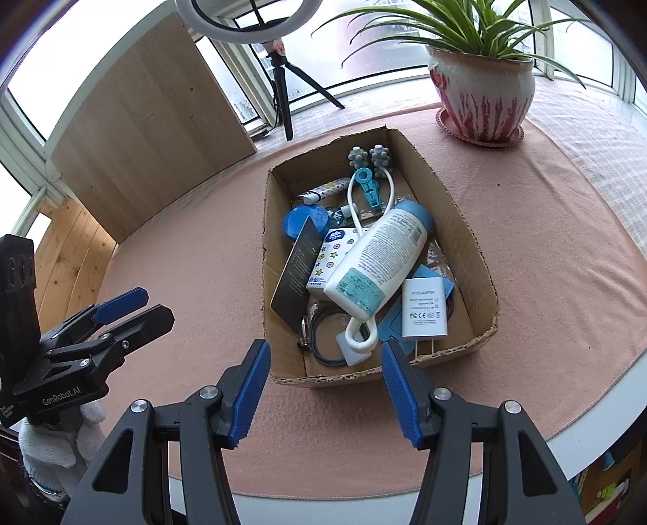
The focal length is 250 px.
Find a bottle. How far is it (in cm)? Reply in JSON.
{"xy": [380, 259], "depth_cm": 17.3}
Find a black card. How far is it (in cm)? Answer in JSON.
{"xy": [290, 296], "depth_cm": 21.7}
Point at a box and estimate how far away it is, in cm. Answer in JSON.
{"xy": [472, 321], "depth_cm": 18.1}
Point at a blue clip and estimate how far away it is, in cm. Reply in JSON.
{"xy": [369, 185], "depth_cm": 26.6}
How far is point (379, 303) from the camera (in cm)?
16.3
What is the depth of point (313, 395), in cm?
21.3
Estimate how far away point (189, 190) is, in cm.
51.9
